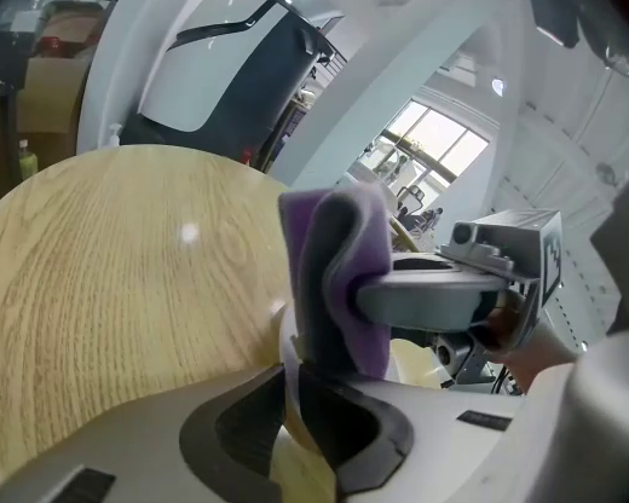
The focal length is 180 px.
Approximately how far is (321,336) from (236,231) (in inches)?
5.22

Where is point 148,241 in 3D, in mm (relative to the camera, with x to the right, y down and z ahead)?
(-118, -10, 101)

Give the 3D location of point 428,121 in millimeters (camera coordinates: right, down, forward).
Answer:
(3593, -4069, 4696)

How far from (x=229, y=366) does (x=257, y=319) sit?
0.130 feet

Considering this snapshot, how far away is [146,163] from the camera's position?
14.7 cm

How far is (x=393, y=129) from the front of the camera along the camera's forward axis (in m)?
5.46

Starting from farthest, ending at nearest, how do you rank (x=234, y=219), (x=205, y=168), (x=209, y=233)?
(x=205, y=168) > (x=234, y=219) > (x=209, y=233)

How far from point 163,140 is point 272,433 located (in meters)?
1.11

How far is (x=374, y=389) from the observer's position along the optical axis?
0.207 ft

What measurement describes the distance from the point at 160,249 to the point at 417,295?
0.549 feet

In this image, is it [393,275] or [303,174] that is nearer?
[393,275]

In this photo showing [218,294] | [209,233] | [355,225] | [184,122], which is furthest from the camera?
[184,122]

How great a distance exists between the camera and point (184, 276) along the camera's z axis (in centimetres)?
10.5

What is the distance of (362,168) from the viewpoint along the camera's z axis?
5.011 feet

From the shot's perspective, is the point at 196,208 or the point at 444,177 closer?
the point at 196,208

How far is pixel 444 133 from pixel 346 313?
6.81m

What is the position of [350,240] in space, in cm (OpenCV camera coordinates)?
(1.7, -0.5, 8.6)

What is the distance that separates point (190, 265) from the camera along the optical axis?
0.380ft

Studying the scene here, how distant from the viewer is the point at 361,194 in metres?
0.08

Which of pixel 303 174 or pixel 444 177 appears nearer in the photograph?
pixel 303 174

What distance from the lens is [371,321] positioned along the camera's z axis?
97 mm

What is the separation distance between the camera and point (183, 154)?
8.16 inches

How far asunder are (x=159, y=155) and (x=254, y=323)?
0.767ft
